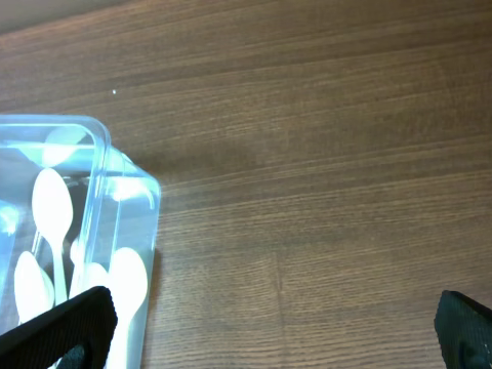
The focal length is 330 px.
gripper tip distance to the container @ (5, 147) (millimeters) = 256
